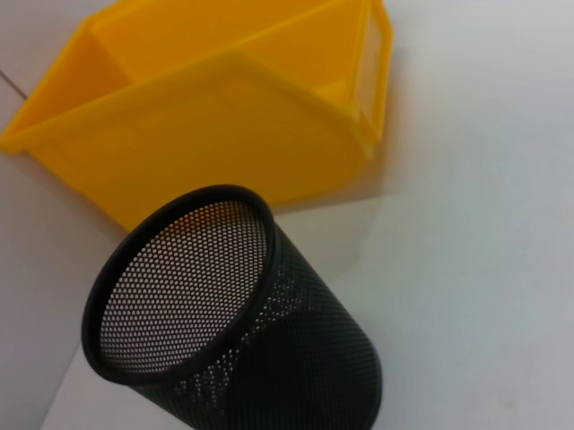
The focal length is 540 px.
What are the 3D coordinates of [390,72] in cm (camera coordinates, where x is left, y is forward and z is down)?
(-7.8, 39.1, -10.4)

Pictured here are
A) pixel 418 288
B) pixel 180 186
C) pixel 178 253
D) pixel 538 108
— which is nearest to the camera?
pixel 178 253

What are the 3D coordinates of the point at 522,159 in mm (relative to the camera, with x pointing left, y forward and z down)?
(-124, 283, -30)

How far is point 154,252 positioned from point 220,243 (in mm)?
28

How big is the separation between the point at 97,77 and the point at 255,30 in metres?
0.123

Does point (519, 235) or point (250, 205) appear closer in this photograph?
point (250, 205)

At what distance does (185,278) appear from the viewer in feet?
0.776

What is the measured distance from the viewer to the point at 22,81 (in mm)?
368

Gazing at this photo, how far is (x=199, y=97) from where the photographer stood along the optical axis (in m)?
0.281

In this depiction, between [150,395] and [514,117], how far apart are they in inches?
9.44

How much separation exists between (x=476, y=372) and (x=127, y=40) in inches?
13.27

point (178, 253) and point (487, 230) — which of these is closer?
point (178, 253)

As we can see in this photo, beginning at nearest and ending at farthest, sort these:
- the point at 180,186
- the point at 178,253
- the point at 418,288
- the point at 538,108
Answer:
1. the point at 178,253
2. the point at 418,288
3. the point at 538,108
4. the point at 180,186

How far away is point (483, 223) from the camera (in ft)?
0.885

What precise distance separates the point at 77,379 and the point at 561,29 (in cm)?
36.7

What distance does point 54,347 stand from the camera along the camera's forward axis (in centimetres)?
35.1

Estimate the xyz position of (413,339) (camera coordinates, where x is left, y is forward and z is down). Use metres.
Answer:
(-0.060, 0.249, 0.056)

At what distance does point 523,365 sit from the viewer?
0.218 m

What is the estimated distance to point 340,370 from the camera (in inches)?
8.47

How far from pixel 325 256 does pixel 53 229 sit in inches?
7.32

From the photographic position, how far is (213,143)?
0.309 m

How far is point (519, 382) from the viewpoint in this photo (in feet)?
0.704

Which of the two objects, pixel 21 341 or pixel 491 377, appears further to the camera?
pixel 21 341
